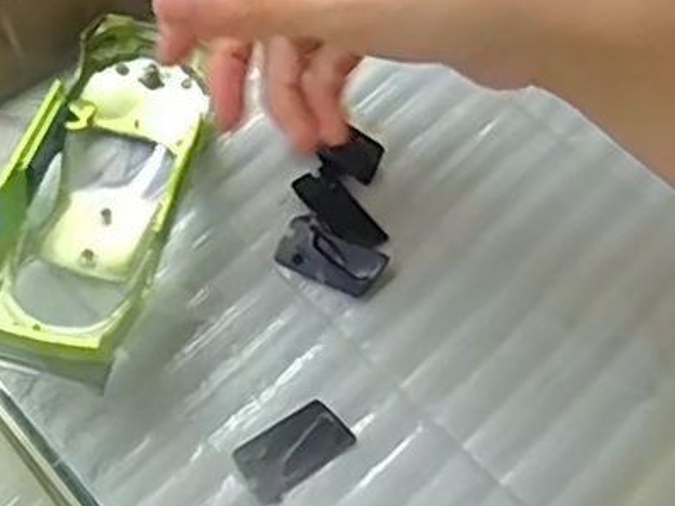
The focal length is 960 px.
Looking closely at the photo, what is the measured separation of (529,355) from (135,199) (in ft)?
0.45

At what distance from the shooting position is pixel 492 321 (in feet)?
1.06

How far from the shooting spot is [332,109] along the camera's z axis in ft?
0.95

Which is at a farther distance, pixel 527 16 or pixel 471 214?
pixel 471 214

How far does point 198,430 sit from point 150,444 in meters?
0.01

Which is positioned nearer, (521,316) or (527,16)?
(527,16)

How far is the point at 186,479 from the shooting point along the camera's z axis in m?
0.29

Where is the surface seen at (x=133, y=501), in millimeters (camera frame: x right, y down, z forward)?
(-61, 73, 289)

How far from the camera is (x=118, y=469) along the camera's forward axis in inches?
11.50

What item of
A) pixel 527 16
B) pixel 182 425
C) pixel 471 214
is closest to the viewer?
pixel 527 16

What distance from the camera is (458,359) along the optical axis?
1.042 ft

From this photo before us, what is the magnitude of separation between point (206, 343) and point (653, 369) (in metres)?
0.14

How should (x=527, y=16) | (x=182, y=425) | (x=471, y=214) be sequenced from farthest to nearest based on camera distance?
1. (x=471, y=214)
2. (x=182, y=425)
3. (x=527, y=16)

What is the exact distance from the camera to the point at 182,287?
0.32 m

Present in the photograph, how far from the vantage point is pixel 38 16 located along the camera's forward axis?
317 mm

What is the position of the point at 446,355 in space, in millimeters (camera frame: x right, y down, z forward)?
(33, 31, 317)

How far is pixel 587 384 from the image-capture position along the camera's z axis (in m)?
0.32

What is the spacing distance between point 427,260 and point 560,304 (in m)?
0.04

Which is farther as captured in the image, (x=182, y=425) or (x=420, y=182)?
(x=420, y=182)

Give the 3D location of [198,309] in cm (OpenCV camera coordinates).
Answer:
(-4.6, 1.8, 31.3)

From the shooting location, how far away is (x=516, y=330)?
0.32 m

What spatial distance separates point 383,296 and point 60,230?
109 millimetres

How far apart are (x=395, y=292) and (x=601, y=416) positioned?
71 mm
